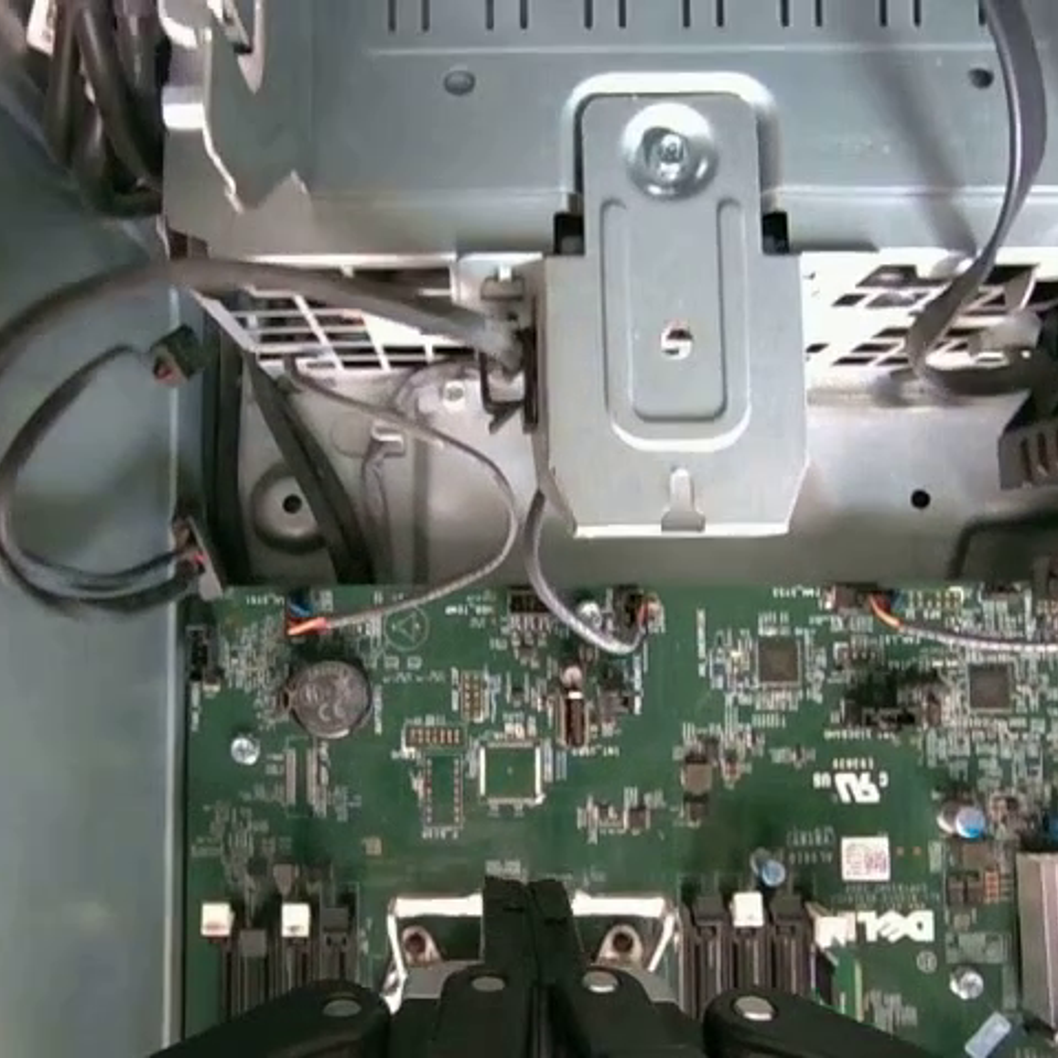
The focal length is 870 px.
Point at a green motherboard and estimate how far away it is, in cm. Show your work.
Location: (816, 765)
Edge pixels: (676, 988), (685, 589)
Apparent size = √((685 − 676)² + (988 − 589)²) = 399 px
Physical size ≈ 10.5 cm
Distance from the camera = focal length × physical size ÷ apparent size = 870 × 10.5 ÷ 399 = 22.9 cm
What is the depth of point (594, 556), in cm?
25.5
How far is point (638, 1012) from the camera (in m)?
0.098
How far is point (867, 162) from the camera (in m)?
0.164
